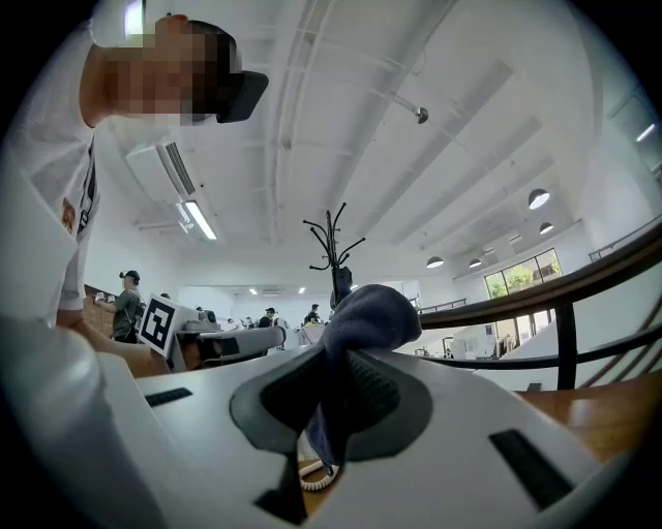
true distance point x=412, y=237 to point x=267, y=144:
5.3 m
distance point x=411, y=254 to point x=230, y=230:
6.7 m
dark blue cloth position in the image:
x=367, y=311
